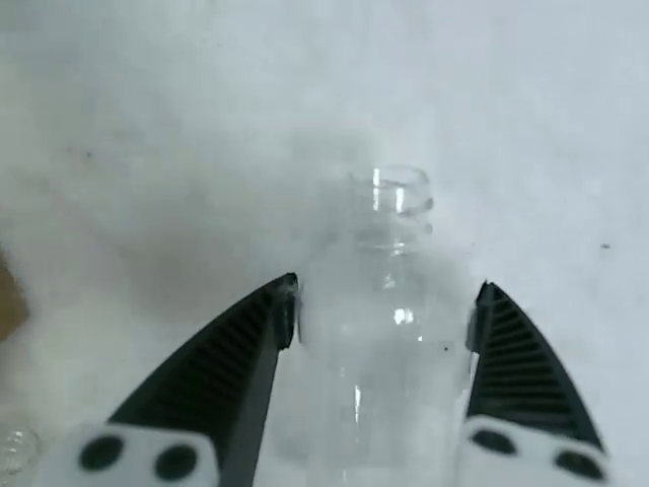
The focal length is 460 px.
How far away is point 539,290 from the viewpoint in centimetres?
13.0

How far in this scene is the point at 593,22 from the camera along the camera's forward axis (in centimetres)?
10.5

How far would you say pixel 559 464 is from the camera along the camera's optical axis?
0.239 ft

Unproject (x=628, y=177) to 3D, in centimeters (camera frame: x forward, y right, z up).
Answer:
(11.8, 7.6, 1.7)

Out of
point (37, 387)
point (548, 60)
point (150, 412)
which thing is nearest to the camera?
point (150, 412)

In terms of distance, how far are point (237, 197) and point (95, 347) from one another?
2.67 inches

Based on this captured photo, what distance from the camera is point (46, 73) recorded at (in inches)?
4.42

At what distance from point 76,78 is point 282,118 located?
2.02 inches

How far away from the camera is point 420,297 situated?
12.9 cm

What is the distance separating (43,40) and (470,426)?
0.127 metres

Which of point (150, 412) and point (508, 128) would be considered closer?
point (150, 412)

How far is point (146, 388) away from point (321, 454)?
8.4cm

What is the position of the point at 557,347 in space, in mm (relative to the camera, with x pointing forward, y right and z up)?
(137, 67, -31)

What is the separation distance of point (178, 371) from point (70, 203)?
0.202 ft

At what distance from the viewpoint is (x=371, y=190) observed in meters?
0.120

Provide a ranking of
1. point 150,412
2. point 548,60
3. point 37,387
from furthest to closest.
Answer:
point 37,387, point 548,60, point 150,412

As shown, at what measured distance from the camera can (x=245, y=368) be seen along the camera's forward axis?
9.8 cm

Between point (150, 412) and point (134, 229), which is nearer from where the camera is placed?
point (150, 412)

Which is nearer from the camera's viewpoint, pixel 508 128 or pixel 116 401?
pixel 508 128

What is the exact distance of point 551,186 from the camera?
11.9cm

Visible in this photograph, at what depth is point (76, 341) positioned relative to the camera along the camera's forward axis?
141 millimetres

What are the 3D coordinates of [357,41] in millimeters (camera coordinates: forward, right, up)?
(108, 6, 48)

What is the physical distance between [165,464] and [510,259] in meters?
0.098
